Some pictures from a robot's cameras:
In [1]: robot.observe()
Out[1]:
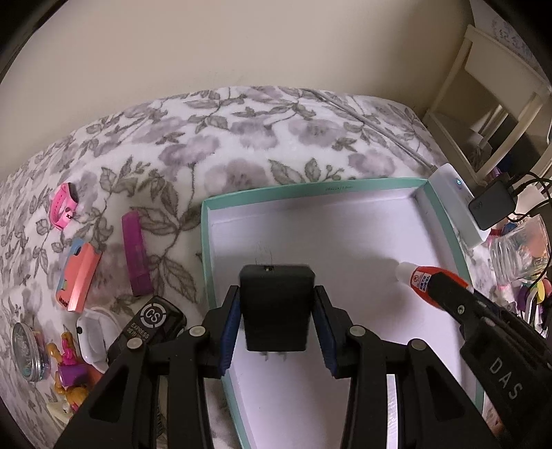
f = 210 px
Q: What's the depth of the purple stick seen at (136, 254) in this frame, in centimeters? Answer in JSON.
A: {"answer_cm": 15.2}
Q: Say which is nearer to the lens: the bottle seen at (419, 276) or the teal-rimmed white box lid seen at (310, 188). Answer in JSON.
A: {"answer": "bottle"}
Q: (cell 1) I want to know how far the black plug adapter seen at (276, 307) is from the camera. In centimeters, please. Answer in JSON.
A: {"answer_cm": 10.2}
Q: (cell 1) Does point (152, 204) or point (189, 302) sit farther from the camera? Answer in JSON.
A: {"answer": "point (152, 204)"}
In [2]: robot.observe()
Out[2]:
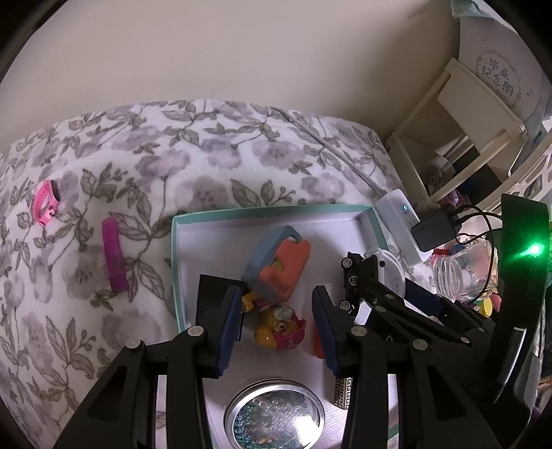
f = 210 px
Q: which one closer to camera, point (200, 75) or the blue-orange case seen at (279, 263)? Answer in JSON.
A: {"answer": "blue-orange case seen at (279, 263)"}
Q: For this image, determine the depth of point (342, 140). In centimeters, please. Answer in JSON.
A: {"answer_cm": 34.4}
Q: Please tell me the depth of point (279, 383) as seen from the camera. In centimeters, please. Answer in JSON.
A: {"answer_cm": 11.5}
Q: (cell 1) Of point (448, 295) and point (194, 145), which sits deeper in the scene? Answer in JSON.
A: {"answer": "point (194, 145)"}
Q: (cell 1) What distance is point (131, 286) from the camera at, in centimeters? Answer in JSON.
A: {"answer_cm": 14.1}
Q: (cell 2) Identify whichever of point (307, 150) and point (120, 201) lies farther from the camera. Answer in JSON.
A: {"answer": "point (307, 150)"}
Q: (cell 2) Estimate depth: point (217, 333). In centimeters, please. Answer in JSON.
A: {"answer_cm": 7.4}
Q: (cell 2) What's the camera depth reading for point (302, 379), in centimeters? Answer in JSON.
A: {"answer_cm": 17.3}
